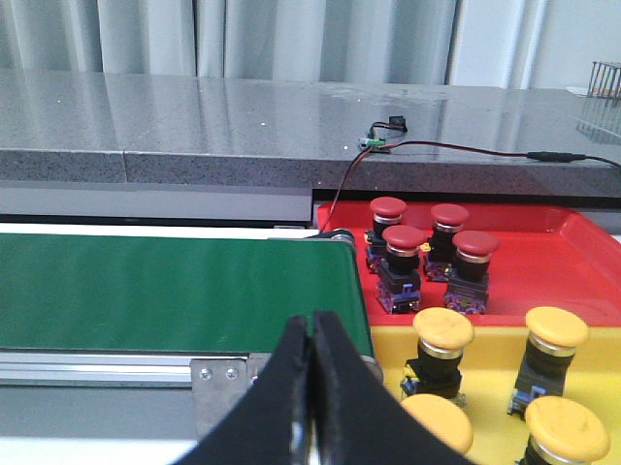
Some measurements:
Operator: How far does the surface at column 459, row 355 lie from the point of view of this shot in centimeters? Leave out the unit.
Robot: 30.1
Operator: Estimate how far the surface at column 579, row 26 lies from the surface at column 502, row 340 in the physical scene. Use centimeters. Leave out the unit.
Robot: 110.0
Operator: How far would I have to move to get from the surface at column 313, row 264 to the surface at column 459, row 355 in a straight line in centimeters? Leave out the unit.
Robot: 13.3
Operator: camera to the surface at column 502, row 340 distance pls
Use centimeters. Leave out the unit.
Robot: 37.5
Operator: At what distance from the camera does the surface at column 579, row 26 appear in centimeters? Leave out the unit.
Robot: 116.9
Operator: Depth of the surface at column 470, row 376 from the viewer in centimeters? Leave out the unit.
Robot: 37.3
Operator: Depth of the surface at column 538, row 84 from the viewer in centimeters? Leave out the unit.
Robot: 122.7
